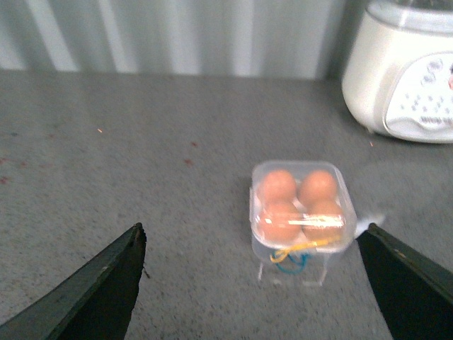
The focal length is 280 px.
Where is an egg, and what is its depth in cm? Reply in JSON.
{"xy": [318, 187], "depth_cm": 29.4}
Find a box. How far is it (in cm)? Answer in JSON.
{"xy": [302, 214], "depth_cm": 27.3}
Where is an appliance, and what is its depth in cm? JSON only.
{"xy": [397, 84], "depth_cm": 38.7}
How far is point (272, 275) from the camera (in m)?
0.279
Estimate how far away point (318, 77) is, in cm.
66.2
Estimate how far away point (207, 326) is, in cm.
24.2
